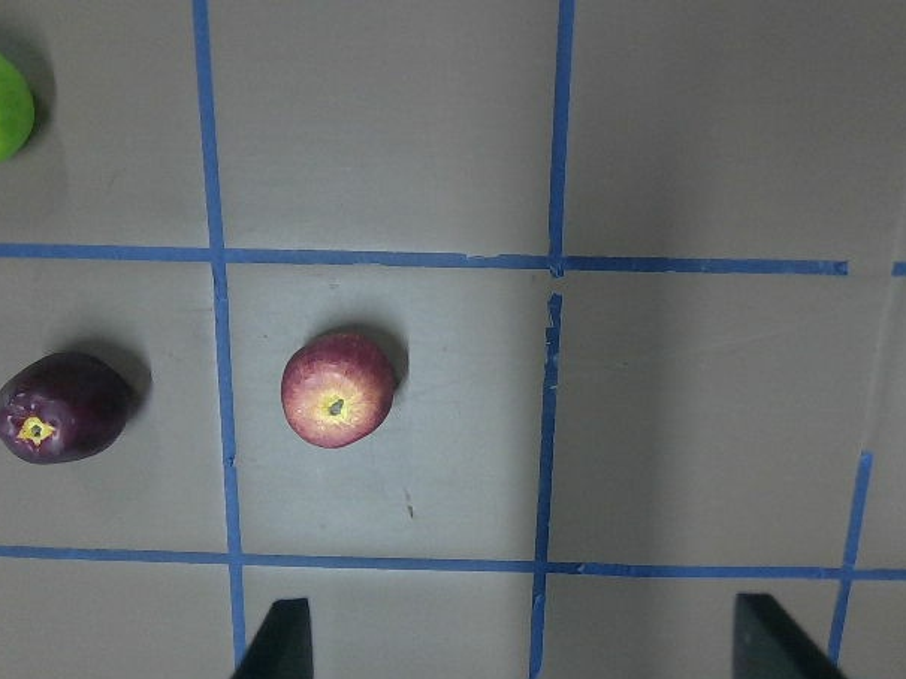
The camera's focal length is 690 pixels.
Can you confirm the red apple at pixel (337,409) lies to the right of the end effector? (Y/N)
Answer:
N.
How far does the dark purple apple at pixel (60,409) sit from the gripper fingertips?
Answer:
15.4 in.
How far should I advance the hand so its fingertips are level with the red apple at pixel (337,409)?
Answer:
11.5 in.
